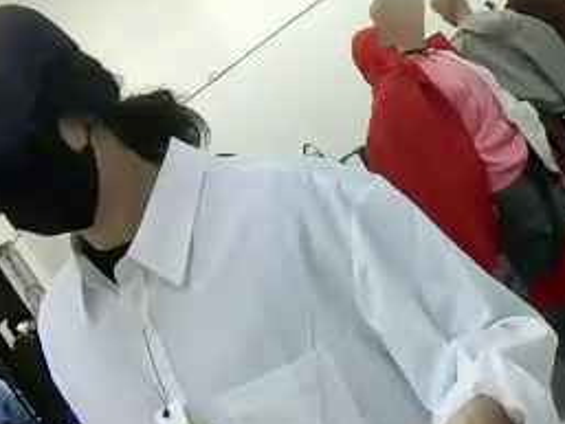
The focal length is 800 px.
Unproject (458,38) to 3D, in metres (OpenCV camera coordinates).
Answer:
(0.702, -0.708, 3.109)

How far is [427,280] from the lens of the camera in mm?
702

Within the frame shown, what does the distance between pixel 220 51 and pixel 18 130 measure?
4645mm

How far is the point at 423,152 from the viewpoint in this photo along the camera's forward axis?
2.308m

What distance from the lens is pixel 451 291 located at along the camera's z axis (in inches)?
27.35

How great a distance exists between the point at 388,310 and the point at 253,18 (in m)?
4.573

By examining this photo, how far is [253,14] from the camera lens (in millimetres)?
5052

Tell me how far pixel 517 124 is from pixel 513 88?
77.2 centimetres

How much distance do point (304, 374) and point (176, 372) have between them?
4.76 inches

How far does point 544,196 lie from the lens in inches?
91.04

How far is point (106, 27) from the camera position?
5.483m

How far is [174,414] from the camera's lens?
28.17 inches

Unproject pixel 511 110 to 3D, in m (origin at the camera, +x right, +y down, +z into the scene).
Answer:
(0.693, -0.311, 2.338)

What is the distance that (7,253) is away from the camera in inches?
300.33

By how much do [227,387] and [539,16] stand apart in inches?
110.38

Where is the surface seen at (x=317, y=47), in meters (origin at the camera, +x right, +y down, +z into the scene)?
(0.208, -1.036, 4.924)

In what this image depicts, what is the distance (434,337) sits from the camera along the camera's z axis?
2.262 ft
